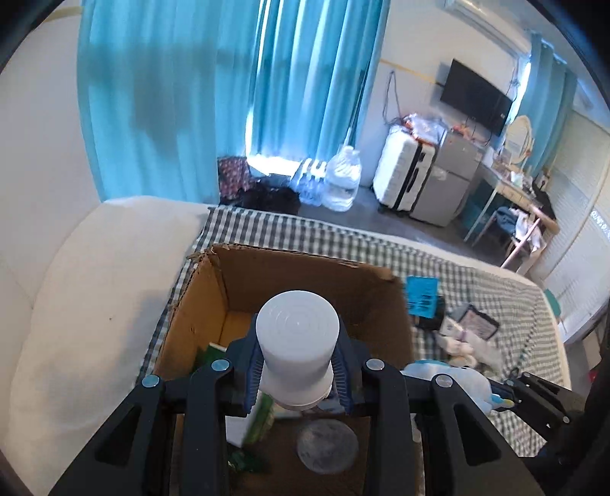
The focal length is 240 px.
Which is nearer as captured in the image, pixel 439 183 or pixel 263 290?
pixel 263 290

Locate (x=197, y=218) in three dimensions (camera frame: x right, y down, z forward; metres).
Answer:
(-0.207, -0.089, 0.458)

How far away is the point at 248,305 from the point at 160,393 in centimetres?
25.5

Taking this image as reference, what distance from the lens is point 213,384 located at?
0.071 m

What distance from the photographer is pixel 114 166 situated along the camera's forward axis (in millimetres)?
519

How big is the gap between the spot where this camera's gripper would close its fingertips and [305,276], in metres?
0.134

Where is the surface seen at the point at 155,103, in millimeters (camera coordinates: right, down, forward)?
(-479, -535, 557)

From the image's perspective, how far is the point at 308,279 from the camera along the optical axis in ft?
0.867

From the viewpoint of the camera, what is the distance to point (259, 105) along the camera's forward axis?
1.595 metres

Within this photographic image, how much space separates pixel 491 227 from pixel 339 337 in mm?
2179

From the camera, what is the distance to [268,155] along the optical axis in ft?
6.378

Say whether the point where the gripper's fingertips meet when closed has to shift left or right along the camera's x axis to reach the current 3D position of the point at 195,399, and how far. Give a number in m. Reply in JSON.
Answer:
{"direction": "left", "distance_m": 0.033}

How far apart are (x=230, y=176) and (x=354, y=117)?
1.101 metres

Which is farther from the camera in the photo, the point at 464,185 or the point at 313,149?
the point at 313,149

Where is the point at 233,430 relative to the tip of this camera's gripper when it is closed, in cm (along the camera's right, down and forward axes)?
(-5.7, 12.0, 3.9)

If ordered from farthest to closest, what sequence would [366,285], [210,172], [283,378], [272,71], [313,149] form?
[313,149], [272,71], [210,172], [366,285], [283,378]

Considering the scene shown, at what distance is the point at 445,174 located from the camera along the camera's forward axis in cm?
139.6

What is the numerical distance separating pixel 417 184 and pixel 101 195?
1824 millimetres

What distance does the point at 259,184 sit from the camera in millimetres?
1518

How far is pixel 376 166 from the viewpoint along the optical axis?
1832 millimetres

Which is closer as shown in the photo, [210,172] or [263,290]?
[263,290]

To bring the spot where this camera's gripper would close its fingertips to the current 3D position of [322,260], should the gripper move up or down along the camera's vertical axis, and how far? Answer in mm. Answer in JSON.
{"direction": "up", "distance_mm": 36}

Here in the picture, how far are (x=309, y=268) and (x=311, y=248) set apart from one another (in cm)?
18.2

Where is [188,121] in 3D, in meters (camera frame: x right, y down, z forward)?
(-0.468, -0.609, 0.809)

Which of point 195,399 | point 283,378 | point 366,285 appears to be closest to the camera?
point 195,399

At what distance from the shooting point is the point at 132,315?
1.006ft

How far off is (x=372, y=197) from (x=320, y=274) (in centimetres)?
179.8
